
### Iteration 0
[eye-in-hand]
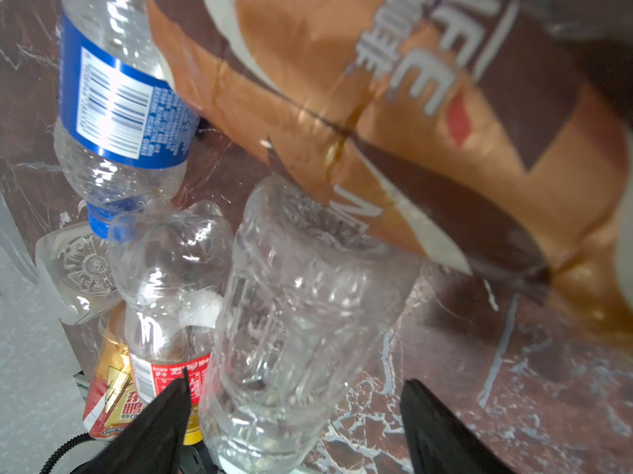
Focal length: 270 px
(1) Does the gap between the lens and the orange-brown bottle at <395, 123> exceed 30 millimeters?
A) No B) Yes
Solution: B
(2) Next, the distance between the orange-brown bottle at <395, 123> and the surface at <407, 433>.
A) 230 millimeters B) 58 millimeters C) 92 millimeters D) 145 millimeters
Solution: C

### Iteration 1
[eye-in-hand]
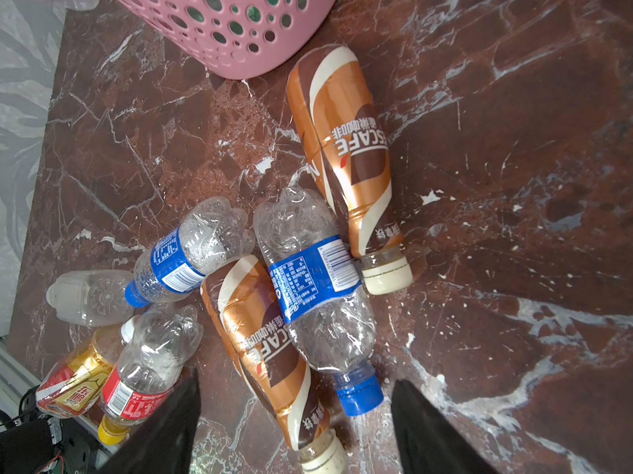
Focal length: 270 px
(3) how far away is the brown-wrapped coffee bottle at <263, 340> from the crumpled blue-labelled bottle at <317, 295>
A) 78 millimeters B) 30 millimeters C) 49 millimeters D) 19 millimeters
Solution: C
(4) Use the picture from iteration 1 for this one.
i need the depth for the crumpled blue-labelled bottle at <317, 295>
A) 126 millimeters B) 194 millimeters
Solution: B
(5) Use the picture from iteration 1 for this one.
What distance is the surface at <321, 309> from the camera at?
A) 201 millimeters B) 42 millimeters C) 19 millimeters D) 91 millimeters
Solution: A
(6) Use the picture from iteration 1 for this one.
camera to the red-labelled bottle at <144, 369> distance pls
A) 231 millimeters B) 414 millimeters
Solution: A
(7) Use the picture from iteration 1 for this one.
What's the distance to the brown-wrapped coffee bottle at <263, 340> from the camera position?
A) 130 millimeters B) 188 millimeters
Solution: B
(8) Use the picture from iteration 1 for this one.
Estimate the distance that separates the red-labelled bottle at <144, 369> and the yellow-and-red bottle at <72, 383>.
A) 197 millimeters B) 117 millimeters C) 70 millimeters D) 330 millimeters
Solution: B
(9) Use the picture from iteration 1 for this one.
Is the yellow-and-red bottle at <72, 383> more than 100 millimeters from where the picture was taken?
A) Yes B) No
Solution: A
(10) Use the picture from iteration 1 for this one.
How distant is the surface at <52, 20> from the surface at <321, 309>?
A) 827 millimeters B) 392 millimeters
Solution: A
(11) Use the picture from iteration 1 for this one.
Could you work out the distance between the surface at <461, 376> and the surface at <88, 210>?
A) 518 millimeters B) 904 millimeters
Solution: A
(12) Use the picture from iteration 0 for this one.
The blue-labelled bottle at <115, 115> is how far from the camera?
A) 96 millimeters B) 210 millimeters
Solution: A
